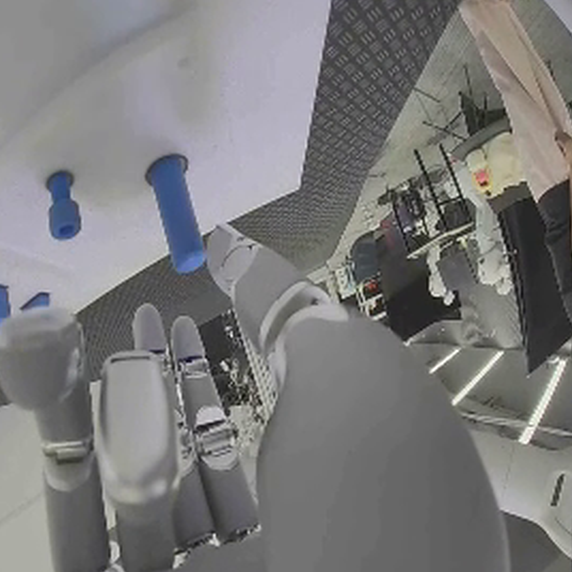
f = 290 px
> Which of point (291,146) and point (148,73) is at the front, depth-wise?
point (148,73)
> depth of the short peg at pixel (65,205)
Answer in mm. Leave out the unit.
92
> Can you see the long blue peg?
Yes.
